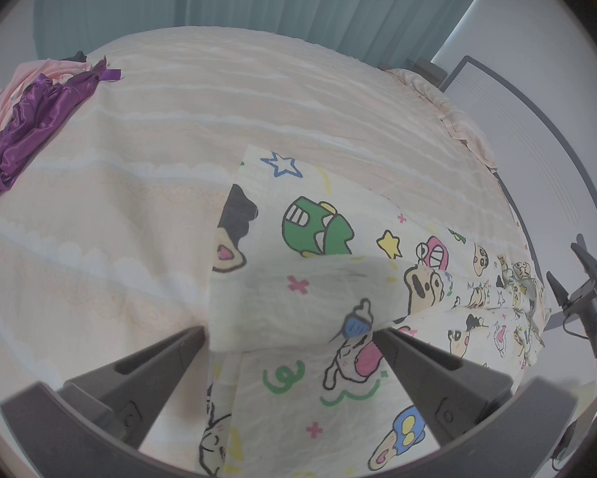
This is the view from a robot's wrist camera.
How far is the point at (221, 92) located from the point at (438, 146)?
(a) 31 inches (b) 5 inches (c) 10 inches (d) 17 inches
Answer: (d) 17 inches
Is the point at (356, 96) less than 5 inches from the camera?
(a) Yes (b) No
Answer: (b) No
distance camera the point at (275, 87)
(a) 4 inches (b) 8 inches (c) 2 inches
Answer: (b) 8 inches
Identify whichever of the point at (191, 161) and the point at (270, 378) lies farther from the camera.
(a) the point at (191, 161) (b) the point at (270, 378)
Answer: (a) the point at (191, 161)
